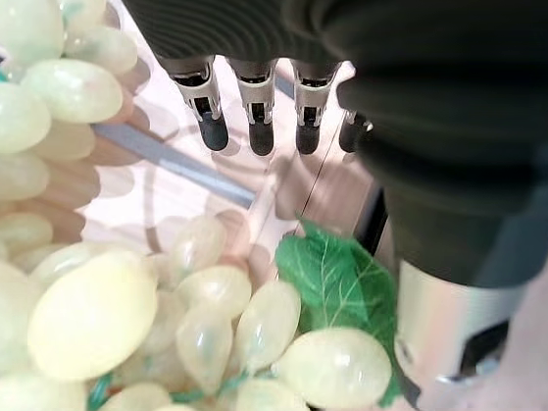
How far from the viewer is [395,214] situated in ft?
0.220

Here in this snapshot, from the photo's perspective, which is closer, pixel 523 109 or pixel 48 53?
pixel 523 109

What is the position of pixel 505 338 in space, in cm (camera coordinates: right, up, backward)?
(5.7, -3.3, -7.3)

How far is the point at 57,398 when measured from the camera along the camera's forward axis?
0.090 meters

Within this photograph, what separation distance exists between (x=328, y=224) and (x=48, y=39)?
0.144 meters

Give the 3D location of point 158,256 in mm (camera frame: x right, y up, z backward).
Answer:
(-53, -24, -143)

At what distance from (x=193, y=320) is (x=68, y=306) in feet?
0.133

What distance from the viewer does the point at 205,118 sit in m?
0.138

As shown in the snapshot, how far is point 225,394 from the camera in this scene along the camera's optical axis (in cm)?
11.5

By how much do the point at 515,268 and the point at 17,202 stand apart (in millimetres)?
173

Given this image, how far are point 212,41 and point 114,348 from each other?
0.296ft

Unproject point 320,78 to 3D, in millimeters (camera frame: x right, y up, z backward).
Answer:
(17, 47, -118)

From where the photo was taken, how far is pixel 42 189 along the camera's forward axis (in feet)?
0.441

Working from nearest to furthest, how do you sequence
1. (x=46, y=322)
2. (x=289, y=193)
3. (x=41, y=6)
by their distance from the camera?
(x=46, y=322)
(x=41, y=6)
(x=289, y=193)

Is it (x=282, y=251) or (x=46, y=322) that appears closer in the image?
(x=46, y=322)

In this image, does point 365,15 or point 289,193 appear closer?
point 365,15

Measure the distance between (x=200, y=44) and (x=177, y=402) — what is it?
0.116 meters

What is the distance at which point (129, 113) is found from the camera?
153mm

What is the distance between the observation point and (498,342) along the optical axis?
0.237ft

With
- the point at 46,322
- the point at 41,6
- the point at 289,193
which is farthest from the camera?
the point at 289,193

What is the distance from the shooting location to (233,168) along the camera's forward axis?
0.167 meters

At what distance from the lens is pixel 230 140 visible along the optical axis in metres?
0.168

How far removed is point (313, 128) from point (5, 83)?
0.121 meters
